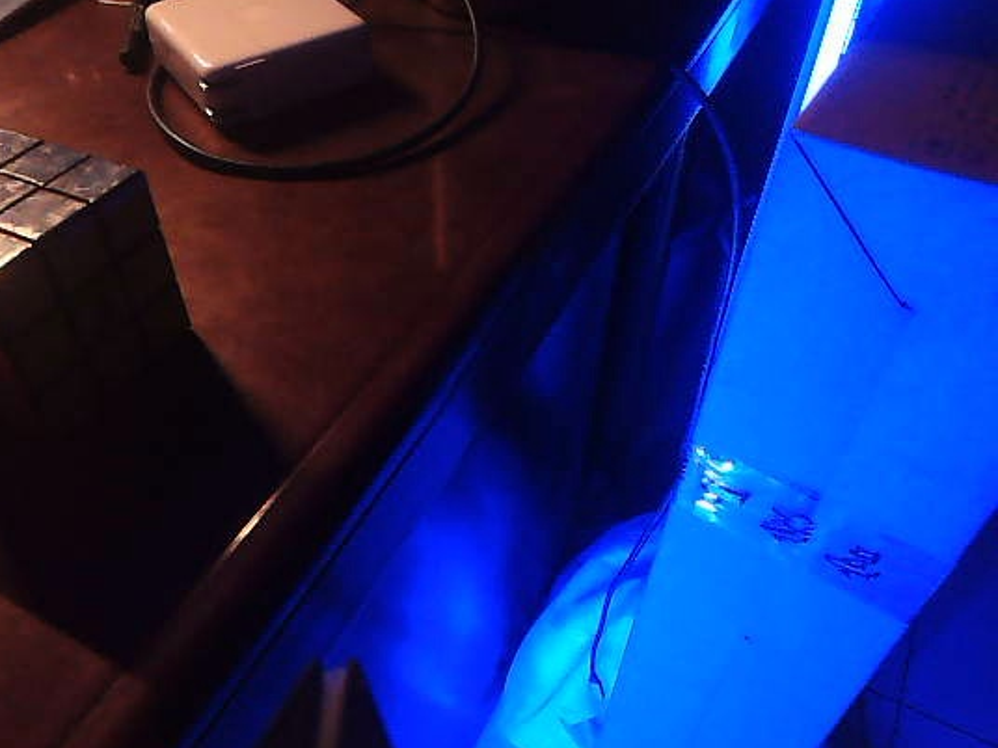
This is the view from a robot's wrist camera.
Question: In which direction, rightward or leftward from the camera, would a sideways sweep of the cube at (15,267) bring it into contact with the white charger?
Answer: Rightward.

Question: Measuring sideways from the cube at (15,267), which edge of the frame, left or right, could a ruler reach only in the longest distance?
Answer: Right.

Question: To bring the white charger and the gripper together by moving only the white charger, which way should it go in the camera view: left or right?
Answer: Right.

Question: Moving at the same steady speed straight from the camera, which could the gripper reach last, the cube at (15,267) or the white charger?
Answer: The white charger.

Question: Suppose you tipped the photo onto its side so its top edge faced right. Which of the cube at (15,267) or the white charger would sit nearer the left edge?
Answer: The cube.

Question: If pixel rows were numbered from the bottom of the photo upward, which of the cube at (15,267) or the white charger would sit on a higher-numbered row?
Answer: The white charger.

